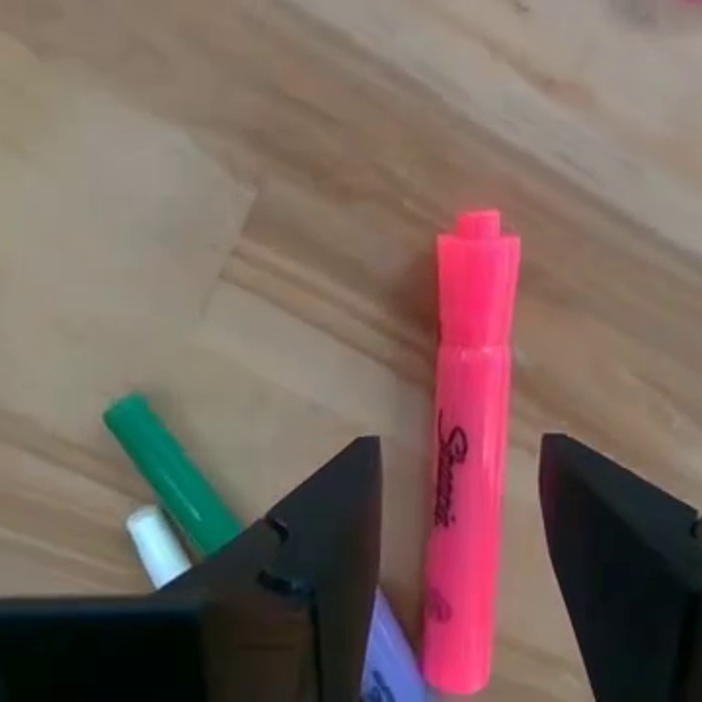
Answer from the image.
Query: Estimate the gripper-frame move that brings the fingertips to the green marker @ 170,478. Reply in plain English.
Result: Go 0.066 m left, 0.024 m down and 0.034 m forward.
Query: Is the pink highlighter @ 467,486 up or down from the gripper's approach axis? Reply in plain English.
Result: Shift down.
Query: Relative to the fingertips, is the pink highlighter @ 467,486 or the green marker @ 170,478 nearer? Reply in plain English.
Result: Closest is the pink highlighter.
